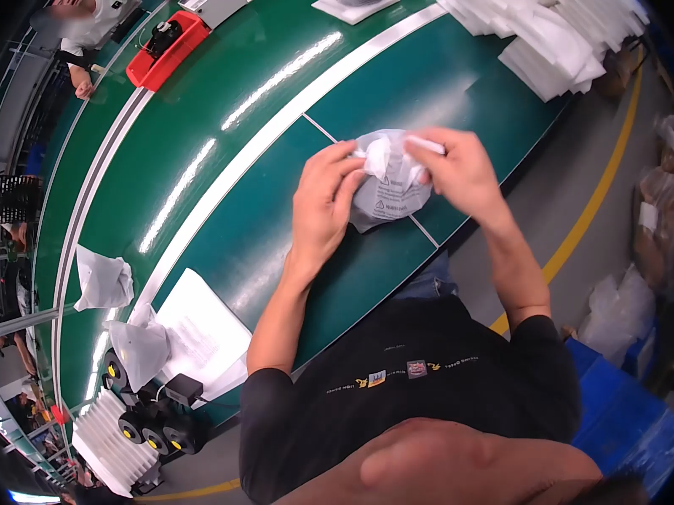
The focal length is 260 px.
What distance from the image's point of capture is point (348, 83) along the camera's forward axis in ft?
1.40

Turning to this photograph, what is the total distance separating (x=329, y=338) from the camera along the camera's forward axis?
0.45m

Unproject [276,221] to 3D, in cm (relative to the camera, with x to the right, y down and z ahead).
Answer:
(-11.1, -5.8, 46.5)

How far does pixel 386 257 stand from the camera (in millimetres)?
442

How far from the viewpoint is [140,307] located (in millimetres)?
515

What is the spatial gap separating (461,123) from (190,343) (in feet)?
2.66

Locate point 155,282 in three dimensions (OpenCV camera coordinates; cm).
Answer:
(-43.9, 6.9, 50.9)

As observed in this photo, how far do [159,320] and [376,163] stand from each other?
0.60m

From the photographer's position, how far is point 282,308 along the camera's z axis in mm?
348

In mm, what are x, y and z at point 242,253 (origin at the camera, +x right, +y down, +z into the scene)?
(-182, 2, 476)

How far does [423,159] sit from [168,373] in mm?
733

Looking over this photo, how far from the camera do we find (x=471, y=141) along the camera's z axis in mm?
225

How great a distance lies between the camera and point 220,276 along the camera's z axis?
483mm

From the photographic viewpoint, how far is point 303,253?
1.039 ft

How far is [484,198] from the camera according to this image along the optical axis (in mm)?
240
